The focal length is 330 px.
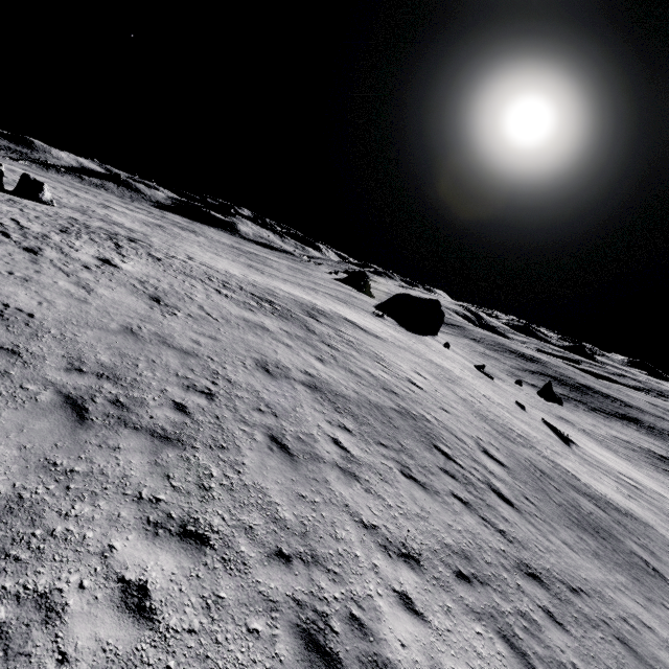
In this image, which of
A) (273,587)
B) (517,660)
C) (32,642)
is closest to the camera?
(32,642)

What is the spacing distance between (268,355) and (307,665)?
970 centimetres

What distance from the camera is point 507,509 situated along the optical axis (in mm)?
10664

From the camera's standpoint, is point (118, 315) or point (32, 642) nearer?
point (32, 642)

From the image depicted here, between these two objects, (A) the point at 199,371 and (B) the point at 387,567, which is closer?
(B) the point at 387,567

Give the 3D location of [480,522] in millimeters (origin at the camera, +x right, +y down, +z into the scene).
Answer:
(4022, 5176, 9227)

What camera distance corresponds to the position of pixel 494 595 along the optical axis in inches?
271

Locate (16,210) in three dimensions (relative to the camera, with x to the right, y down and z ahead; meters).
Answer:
(-19.00, -7.39, 19.97)

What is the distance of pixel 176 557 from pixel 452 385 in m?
21.8

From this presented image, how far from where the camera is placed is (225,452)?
22.5ft

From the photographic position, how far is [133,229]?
40312 mm

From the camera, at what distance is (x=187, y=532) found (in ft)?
16.2

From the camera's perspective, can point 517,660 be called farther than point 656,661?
No

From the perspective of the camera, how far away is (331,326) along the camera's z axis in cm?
2350

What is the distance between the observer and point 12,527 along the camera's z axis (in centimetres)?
404

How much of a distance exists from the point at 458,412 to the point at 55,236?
881 inches

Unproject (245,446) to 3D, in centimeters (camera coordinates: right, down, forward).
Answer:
(-195, 245, 729)

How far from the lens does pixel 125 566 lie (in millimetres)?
4160

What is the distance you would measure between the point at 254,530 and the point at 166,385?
4.35 meters

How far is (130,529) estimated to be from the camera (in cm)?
460

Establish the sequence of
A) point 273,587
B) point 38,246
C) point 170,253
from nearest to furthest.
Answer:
point 273,587 → point 38,246 → point 170,253

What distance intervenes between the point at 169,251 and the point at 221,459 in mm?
26414

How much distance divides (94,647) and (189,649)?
0.94 metres
